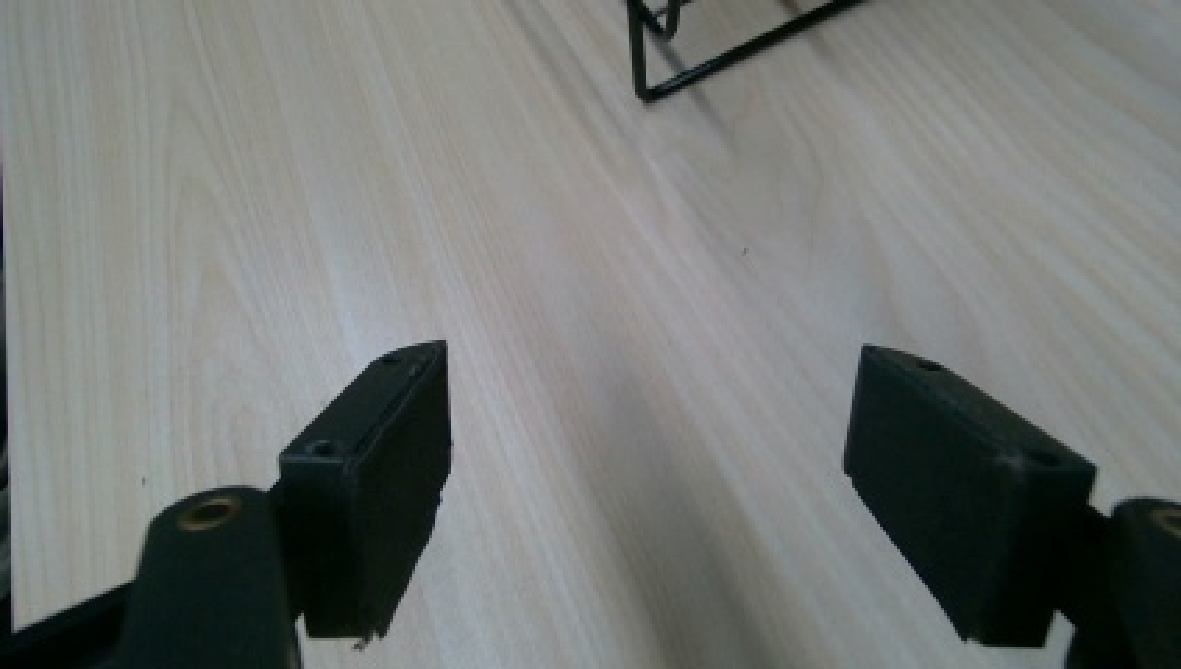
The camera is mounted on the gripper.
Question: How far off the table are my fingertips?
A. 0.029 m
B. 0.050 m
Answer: B

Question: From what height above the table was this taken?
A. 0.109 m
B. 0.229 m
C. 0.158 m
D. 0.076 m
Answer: C

